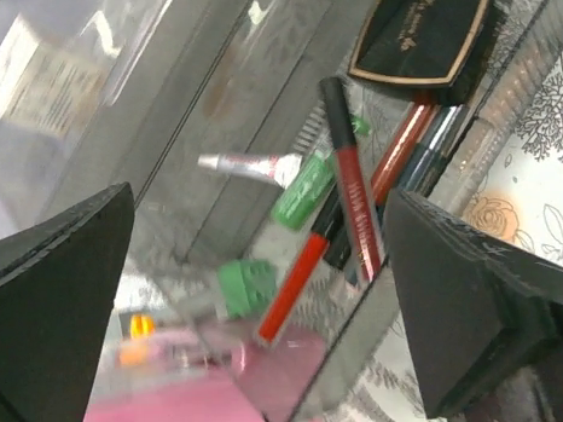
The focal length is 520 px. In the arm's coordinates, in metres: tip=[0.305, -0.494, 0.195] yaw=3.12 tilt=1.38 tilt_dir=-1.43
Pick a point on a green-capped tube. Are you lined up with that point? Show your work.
Green-capped tube: at (301, 188)
Spot straight below the gripper: (466, 286)
Error right in the picture: about -0.052 m
Error up in the picture: about 0.046 m
Picture right, in the arm's axes = (cos(yaw), sin(yaw)) = (cos(3.12), sin(3.12)) = (-1.000, 0.022)
Picture up, in the arm's axes = (-sin(yaw), cos(yaw)) = (-0.022, -1.000)
Move = error right * picture right + error up * picture up = -0.052 * (-1.000, 0.022) + 0.046 * (-0.022, -1.000) = (0.051, -0.047) m
Goal = tip + move = (0.305, -0.494) + (0.051, -0.047) = (0.356, -0.541) m
Length of the move = sqrt(0.051^2 + (-0.047)^2) = 0.069 m
Lined up (within 0.02 m)? 0.069 >= 0.02, so no
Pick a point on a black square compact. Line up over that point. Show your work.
Black square compact: at (430, 24)
Spot straight below the gripper: (466, 286)
Error right in the picture: about 0.031 m, ignoring height (the point only appears left of the landing spot because of the viewpoint)
Error up in the picture: about 0.103 m
Picture right, in the arm's axes = (cos(yaw), sin(yaw)) = (cos(3.12), sin(3.12)) = (-1.000, 0.022)
Picture up, in the arm's axes = (-sin(yaw), cos(yaw)) = (-0.022, -1.000)
Move = error right * picture right + error up * picture up = 0.031 * (-1.000, 0.022) + 0.103 * (-0.022, -1.000) = (-0.033, -0.102) m
Goal = tip + move = (0.305, -0.494) + (-0.033, -0.102) = (0.272, -0.596) m
Length of the move = sqrt((-0.033)^2 + (-0.102)^2) = 0.107 m
Lined up to begin with (within 0.02 m)? 0.107 >= 0.02, so no
